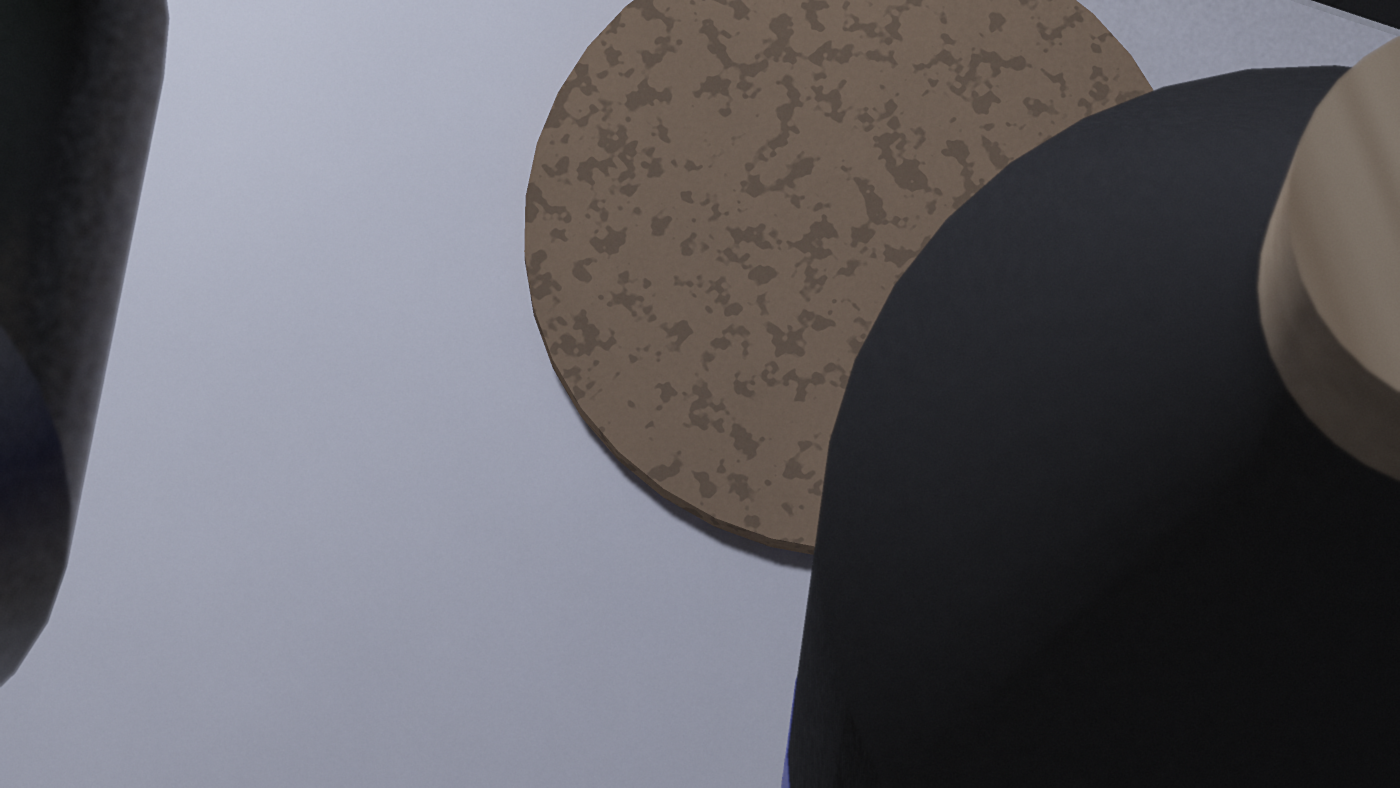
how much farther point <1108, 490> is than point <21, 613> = 7.7 cm
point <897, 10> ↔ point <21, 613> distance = 39.0 cm
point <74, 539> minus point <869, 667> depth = 24.9 cm
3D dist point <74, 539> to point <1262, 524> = 31.7 cm
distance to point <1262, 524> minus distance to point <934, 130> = -30.7 cm
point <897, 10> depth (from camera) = 66.0 cm
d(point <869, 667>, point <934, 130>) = 27.3 cm
